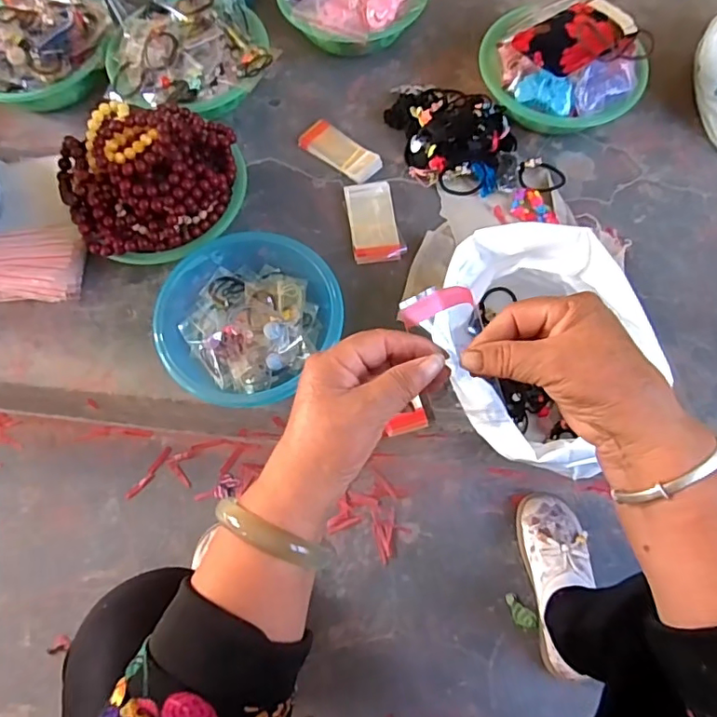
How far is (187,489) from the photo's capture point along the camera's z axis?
0.839 metres

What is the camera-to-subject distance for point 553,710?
72.2cm

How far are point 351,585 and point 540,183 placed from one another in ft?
2.145

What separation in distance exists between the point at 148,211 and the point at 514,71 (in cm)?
55.8

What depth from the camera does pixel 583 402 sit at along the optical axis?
0.957ft

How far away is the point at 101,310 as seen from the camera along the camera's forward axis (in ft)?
2.418

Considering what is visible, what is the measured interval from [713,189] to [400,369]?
2.456 feet

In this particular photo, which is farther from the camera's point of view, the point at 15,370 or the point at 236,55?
the point at 236,55

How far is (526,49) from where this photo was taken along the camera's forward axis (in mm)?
725

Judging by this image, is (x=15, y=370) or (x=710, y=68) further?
(x=710, y=68)

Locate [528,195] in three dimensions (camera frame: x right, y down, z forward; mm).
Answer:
(246, -236, 774)

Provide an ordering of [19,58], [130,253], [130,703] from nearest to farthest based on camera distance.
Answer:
[130,703], [130,253], [19,58]

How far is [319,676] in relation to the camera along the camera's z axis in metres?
0.745

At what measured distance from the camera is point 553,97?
2.513ft

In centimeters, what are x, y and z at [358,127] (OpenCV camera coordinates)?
(0.1, -36.3, 83.9)

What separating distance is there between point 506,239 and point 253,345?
1.076 ft

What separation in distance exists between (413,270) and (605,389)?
1.596ft

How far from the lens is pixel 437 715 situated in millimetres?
721

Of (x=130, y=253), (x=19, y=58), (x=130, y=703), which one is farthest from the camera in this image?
(x=19, y=58)

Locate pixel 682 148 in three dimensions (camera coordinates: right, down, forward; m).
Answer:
(0.496, -0.322, 0.820)

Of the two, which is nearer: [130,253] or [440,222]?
[130,253]

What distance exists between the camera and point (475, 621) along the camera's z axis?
76.7 cm

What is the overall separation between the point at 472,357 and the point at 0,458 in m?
0.851
